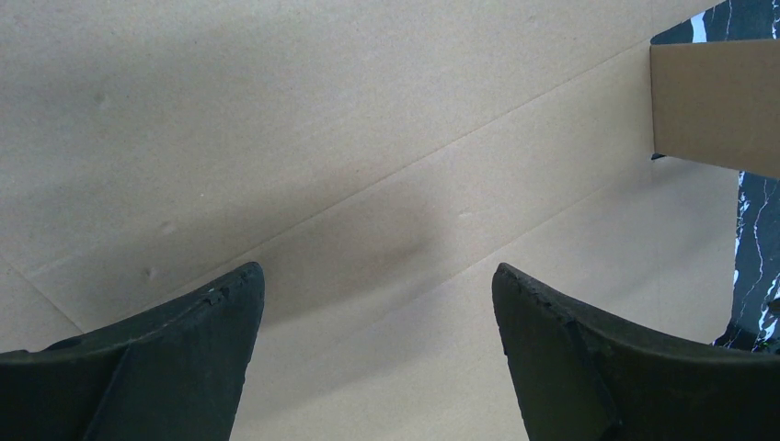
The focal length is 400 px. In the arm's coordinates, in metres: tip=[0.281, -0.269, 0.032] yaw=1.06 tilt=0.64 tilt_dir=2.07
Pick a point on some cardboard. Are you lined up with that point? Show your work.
Cardboard: at (716, 91)
Where the gripper would land if it went straight down: (363, 256)
Error right in the image ~ 0.146 m
Error up in the image ~ 0.065 m
Image right, in the arm's axes = (cos(yaw), sin(yaw)) = (cos(1.06), sin(1.06)) = (0.489, 0.872)
Image up, in the arm's axes = (-sin(yaw), cos(yaw)) = (-0.872, 0.489)
Move = error right * image right + error up * image up = 0.146 * (0.489, 0.872) + 0.065 * (-0.872, 0.489) = (0.015, 0.159) m
New position = tip + move = (0.281, -0.269) + (0.015, 0.159) = (0.296, -0.110) m
Length of the move = sqrt(0.015**2 + 0.159**2) = 0.160 m
Lined up (within 0.02 m)? 0.160 >= 0.02, so no
